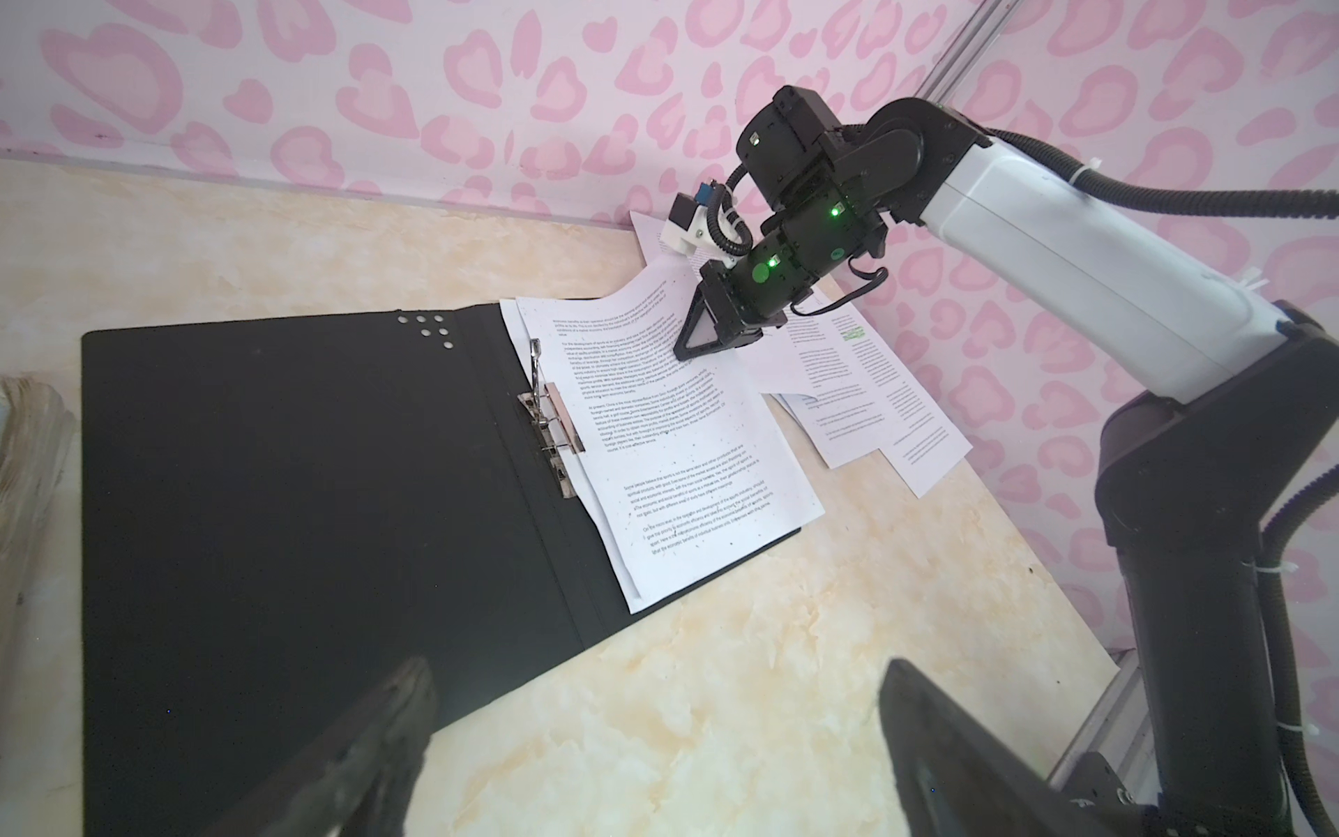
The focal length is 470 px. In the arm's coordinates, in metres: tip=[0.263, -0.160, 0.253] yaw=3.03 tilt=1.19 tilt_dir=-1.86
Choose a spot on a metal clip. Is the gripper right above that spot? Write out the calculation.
Metal clip: pixel (551, 420)
Spot straight below the gripper: (473, 784)
Gap right in the image ≈ 0.010 m
Gap up in the image ≈ 0.246 m
Image right, in the arm's axes = (cos(yaw), sin(yaw)) = (cos(3.03), sin(3.03)) = (-0.994, 0.111)
Image up, in the arm's axes = (-sin(yaw), cos(yaw)) = (-0.111, -0.994)
Move = gap right × image right + gap up × image up = 0.010 × (-0.994, 0.111) + 0.246 × (-0.111, -0.994) = (-0.037, -0.243) m
New position = tip + move = (0.263, -0.160) + (-0.037, -0.243) = (0.226, -0.403) m
Length of the move = √((-0.037)² + (-0.243)²) = 0.246 m
Lined up (within 0.02 m)? 0.246 ≥ 0.02, so no
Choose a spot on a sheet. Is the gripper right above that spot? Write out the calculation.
Sheet: pixel (694, 475)
Spot straight below the gripper: (473, 784)
Gap right in the image ≈ 0.153 m
Gap up in the image ≈ 0.226 m
Image right, in the arm's axes = (cos(yaw), sin(yaw)) = (cos(3.03), sin(3.03)) = (-0.994, 0.111)
Image up, in the arm's axes = (-sin(yaw), cos(yaw)) = (-0.111, -0.994)
Move = gap right × image right + gap up × image up = 0.153 × (-0.994, 0.111) + 0.226 × (-0.111, -0.994) = (-0.177, -0.208) m
New position = tip + move = (0.263, -0.160) + (-0.177, -0.208) = (0.086, -0.368) m
Length of the move = √((-0.177)² + (-0.208)²) = 0.273 m
Lined up (within 0.02 m)? 0.273 ≥ 0.02, so no
